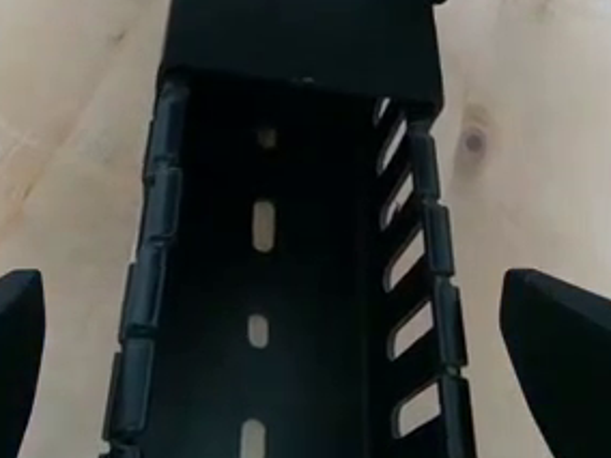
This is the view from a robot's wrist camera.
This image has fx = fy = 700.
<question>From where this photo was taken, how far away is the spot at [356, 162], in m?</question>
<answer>Approximately 0.150 metres.</answer>
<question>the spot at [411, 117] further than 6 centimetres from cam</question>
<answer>Yes.</answer>
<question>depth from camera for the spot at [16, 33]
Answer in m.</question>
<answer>Approximately 0.169 metres.</answer>
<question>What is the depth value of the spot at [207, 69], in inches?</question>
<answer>Approximately 4.5 inches.</answer>
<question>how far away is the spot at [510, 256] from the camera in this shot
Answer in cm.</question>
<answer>Approximately 17.2 centimetres.</answer>
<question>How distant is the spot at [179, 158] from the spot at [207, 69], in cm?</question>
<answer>Approximately 1.6 centimetres.</answer>
